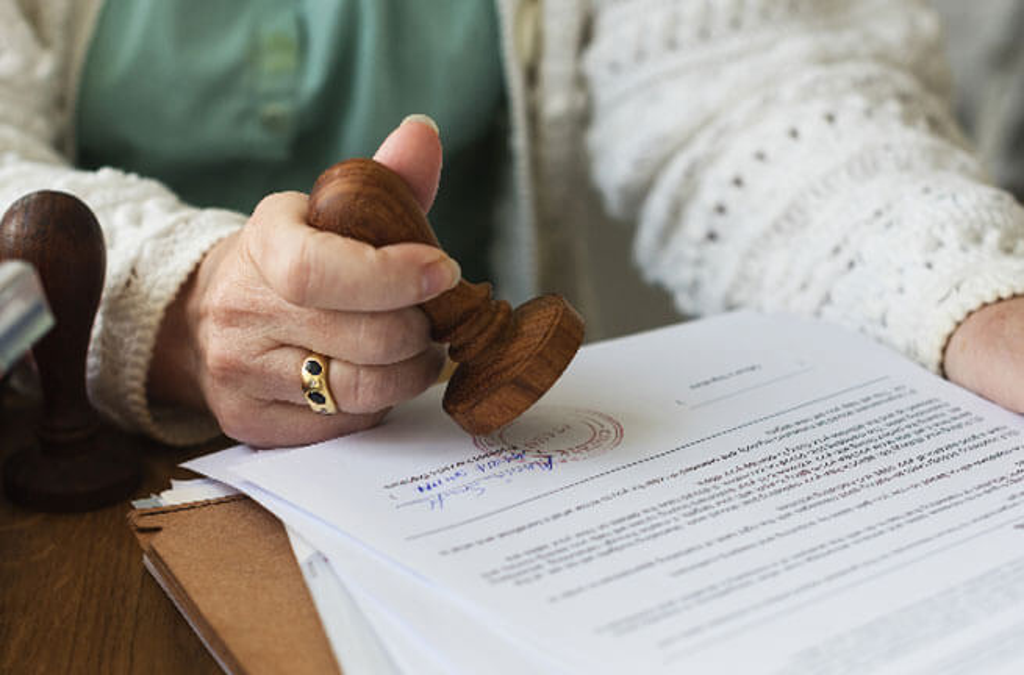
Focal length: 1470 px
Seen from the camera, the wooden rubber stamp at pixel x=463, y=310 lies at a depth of 44.8 cm.
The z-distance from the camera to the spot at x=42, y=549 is 46.5 cm.
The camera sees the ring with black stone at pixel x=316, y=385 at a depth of 45.5 cm.
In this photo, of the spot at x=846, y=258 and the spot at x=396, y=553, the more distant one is the spot at x=846, y=258.
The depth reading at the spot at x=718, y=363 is 52.0 cm.
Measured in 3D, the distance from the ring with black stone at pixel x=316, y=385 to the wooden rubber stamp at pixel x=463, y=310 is 5.2 cm.
